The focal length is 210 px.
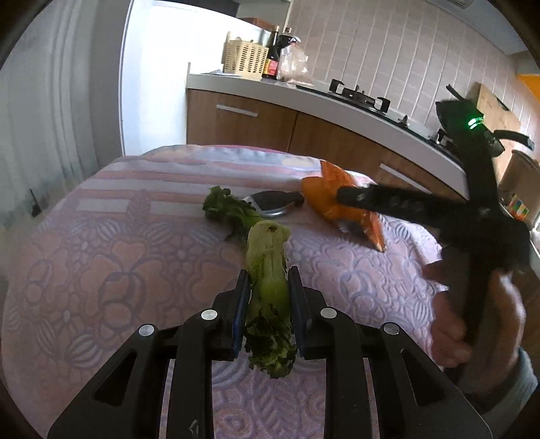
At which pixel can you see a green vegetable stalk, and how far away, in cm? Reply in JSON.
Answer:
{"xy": [268, 270], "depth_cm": 11.0}

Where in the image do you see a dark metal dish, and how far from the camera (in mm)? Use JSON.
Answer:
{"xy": [273, 206], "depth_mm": 212}

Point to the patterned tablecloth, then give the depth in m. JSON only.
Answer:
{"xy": [101, 263], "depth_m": 0.127}

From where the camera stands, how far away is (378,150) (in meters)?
0.402

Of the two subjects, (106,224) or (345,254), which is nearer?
(106,224)

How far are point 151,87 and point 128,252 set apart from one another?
0.549m

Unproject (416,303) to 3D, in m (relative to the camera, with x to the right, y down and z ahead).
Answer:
(0.161, 0.087, 0.174)

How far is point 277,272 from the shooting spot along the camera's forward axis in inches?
4.35

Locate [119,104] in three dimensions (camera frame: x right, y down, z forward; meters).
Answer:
(-0.400, -0.318, 0.374)

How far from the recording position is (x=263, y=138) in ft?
1.761

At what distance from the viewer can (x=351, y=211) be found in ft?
0.653

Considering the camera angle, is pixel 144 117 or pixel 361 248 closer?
pixel 361 248

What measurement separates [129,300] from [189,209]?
107mm

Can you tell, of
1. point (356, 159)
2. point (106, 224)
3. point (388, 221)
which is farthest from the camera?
point (356, 159)

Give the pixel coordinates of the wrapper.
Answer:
(337, 202)

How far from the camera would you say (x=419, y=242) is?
9.74 inches

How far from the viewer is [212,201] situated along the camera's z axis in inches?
6.98

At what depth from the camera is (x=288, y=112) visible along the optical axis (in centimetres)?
45.9

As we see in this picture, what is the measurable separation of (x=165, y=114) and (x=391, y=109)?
945mm

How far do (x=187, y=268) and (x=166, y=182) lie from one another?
11.7 cm

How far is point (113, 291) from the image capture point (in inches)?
4.58
